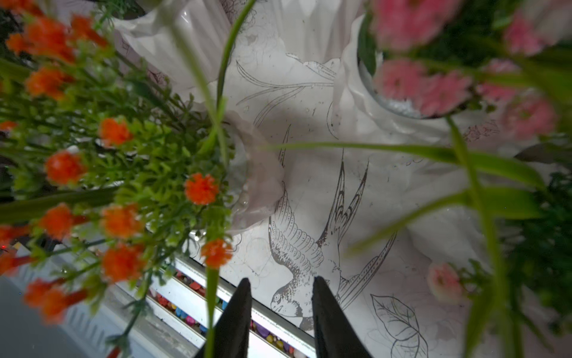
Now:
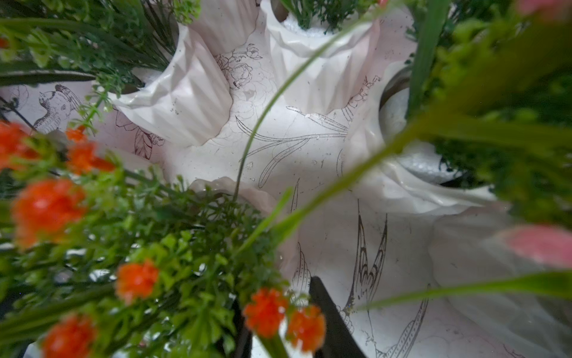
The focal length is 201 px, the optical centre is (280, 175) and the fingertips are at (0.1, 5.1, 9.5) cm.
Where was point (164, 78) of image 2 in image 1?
[164, 6]
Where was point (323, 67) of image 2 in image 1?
[316, 2]
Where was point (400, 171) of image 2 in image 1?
[368, 100]
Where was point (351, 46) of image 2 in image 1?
out of view
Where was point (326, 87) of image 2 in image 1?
[322, 28]
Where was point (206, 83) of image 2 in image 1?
[206, 18]
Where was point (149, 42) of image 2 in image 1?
out of view
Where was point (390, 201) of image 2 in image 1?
[363, 137]
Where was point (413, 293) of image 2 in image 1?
[381, 233]
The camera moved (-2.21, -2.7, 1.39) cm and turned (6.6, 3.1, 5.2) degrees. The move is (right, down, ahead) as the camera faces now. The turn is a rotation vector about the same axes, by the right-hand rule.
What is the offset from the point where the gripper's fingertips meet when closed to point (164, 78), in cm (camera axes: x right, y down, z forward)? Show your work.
Match in image 1: (164, 6)
Lens distortion: small, but non-square pixels can throw off triangulation
Depth ≈ 14.3 cm
Right of the camera ≈ -8.3 cm
Down from the camera ≈ -6.4 cm
From the fingertips = (right, down, depth) − fingertips = (-8.3, -6.4, 14.3) − (0.1, 5.1, 9.5) = (-8.4, -11.5, 4.8) cm
Between the fingers? no
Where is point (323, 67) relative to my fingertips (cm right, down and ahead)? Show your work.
Match in image 1: (316, 2)
Lens distortion: small
Without the rotation = (316, 2) rotated by (-6.6, -3.1, -5.2) degrees = (289, 38)
Disparity in x = 289 − 323 = -34 px
Pixels from centre = 289 − 280 = 9 px
Depth = (focal length × move right − pixels from centre × move ahead) ÷ disparity = (201 × (-2.21) − 9 × 1.39) ÷ (-34) = (-444.21 − 12.51) ÷ (-34) = -456.72 ÷ (-34) = 13.4 cm
Right of the camera ≈ 2.8 cm
Down from the camera ≈ -6.7 cm
From the fingertips = (right, down, depth) − fingertips = (2.8, -6.7, 13.4) − (0.1, 5.1, 9.5) = (2.7, -11.8, 3.9) cm
Between the fingers? no
